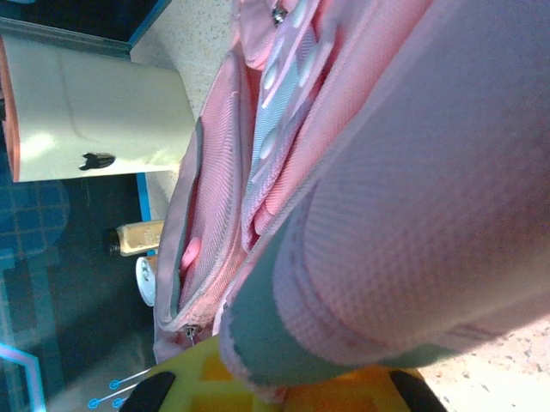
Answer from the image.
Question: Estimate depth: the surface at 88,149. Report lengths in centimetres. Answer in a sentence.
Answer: The distance between the lens and the surface at 88,149 is 39.8 centimetres.

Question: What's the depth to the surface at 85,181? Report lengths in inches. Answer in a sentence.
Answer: The surface at 85,181 is at a depth of 24.9 inches.

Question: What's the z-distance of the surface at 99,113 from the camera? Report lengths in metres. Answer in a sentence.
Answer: Seen from the camera, the surface at 99,113 lies at a depth of 0.389 metres.

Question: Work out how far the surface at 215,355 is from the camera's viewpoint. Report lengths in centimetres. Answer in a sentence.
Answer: Measured from the camera, the surface at 215,355 is 6.9 centimetres away.

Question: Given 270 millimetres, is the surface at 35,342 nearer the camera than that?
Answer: No

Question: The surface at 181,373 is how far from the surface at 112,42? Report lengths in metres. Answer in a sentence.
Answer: The straight-line distance between the surface at 112,42 and the surface at 181,373 is 0.731 metres.

